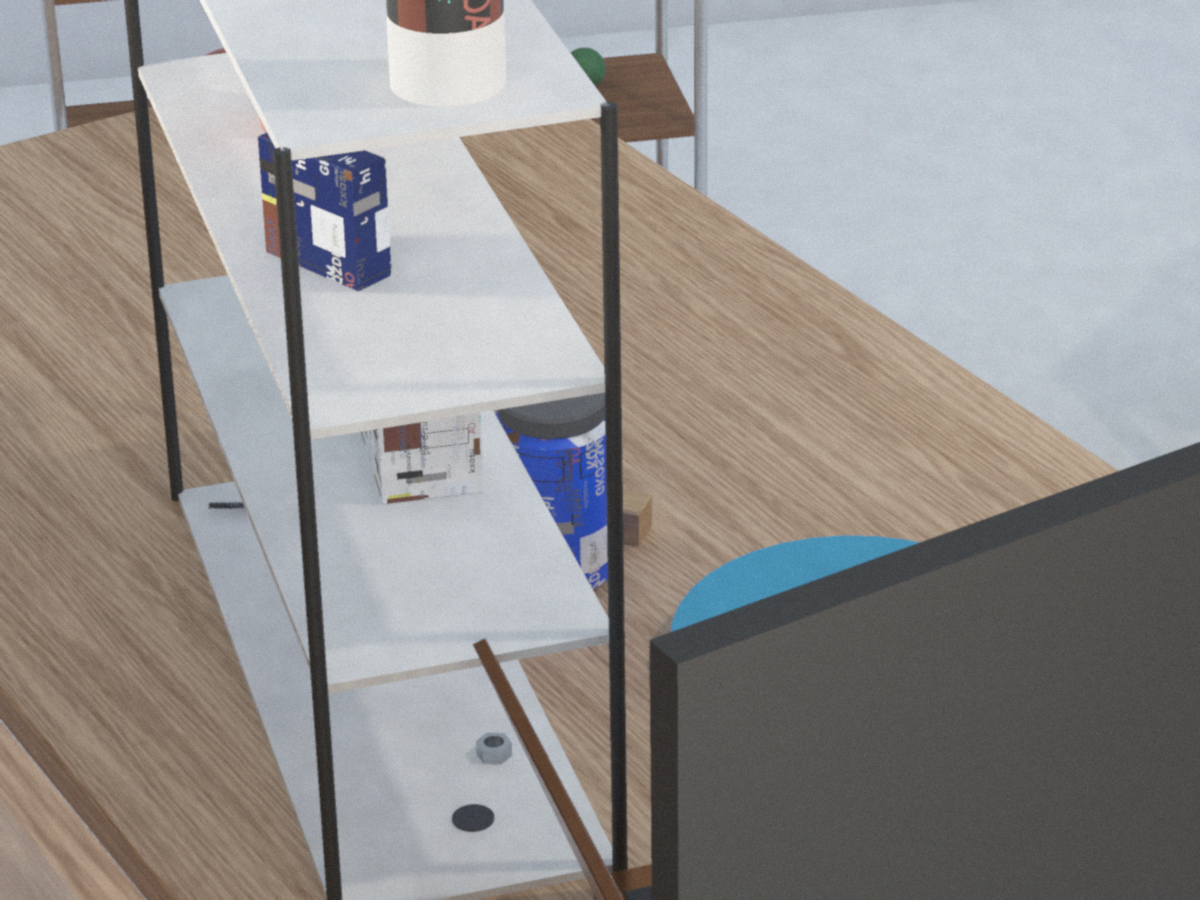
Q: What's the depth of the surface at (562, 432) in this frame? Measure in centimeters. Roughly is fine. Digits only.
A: 211
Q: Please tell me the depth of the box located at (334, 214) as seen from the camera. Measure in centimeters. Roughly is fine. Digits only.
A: 183
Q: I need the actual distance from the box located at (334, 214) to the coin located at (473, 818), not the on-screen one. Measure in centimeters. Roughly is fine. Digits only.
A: 38
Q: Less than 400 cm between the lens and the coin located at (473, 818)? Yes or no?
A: yes
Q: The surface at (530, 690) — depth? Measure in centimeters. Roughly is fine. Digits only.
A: 207
